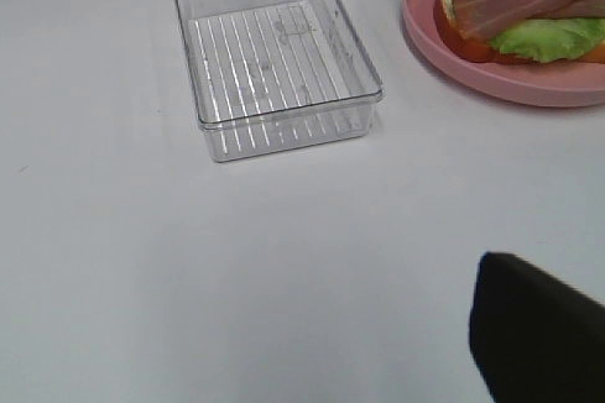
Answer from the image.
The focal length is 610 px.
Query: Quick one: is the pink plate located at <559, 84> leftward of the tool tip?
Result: no
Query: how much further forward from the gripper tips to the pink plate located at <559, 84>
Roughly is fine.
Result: About 14 inches along the axis.
